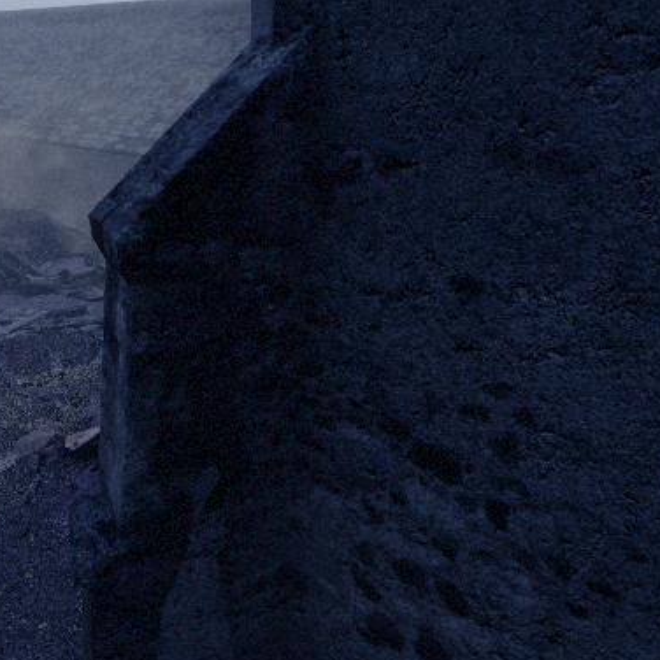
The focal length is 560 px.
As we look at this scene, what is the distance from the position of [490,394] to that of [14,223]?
57.7ft

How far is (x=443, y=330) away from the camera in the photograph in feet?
9.75

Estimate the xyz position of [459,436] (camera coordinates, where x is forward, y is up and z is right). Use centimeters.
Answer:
(312, -53, 66)

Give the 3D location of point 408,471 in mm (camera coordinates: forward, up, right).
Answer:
(3344, -765, 422)

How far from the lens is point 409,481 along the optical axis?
3.36 m

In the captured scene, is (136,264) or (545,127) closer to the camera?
(545,127)

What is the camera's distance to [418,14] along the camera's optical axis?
2.52 m

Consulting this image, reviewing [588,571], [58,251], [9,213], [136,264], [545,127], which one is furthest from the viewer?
[9,213]

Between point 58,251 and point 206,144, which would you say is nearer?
point 206,144

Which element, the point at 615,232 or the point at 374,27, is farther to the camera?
the point at 374,27

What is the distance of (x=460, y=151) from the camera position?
2.64m

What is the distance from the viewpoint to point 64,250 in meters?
14.9

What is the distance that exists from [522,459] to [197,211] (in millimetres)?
2027

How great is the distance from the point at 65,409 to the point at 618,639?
736 centimetres

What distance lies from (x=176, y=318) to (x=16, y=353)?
8.27 m

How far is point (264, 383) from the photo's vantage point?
11.1ft

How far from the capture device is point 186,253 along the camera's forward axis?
109 inches

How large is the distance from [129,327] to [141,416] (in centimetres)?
50

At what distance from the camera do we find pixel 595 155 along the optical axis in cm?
238

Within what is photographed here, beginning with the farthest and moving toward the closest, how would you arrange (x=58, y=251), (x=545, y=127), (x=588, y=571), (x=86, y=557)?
(x=58, y=251)
(x=86, y=557)
(x=588, y=571)
(x=545, y=127)

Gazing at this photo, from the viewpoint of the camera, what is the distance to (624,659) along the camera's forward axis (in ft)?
10.0

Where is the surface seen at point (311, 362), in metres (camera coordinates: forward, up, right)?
(3.45, -0.18, -0.12)

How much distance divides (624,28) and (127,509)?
10.8 feet
